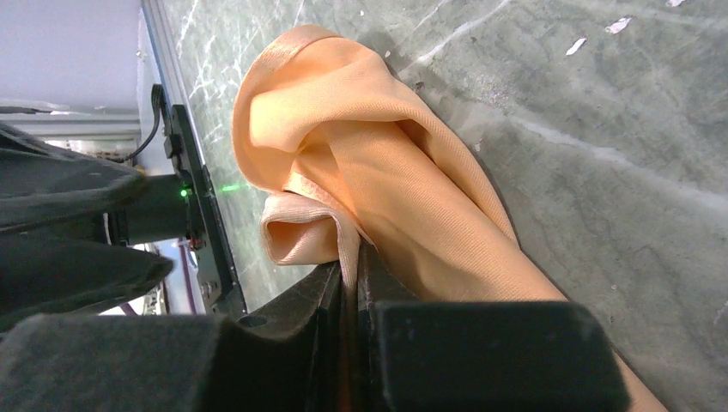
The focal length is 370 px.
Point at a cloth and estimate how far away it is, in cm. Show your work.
Pixel: (370, 173)
Edge pixels: (323, 262), (455, 135)
Apparent size = sqrt((455 - 323)^2 + (262 - 135)^2) = 183 px
Physical size ≈ 5.7 cm
Depth = focal length * physical size / apparent size = 370 * 5.7 / 183 = 11.5 cm
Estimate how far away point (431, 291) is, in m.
0.110
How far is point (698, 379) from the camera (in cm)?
7.7
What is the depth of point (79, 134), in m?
0.589
